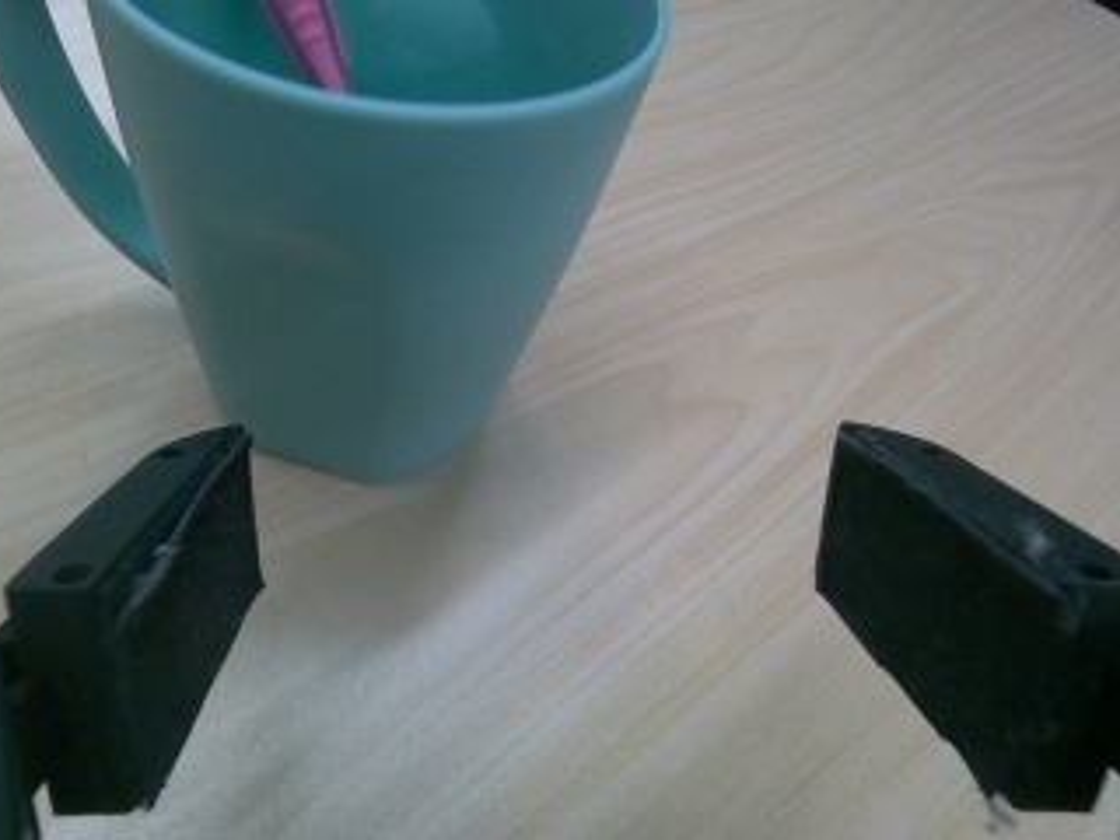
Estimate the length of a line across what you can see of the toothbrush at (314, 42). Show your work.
Real size ~ 1.0 cm
Opposite edges: (286, 50), (340, 36)
Apparent size = sqrt((340 - 286)**2 + (50 - 36)**2) = 56 px
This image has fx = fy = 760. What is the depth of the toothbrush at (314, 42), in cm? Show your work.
Depth = focal length * real size / apparent size = 760 * 1.0 / 56 = 13.6 cm
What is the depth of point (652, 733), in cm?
15.4
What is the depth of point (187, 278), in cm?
13.0
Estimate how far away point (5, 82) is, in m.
0.140
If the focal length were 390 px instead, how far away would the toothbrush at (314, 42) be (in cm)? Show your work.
Depth = focal length * real size / apparent size = 390 * 1.0 / 56 = 7.0 cm
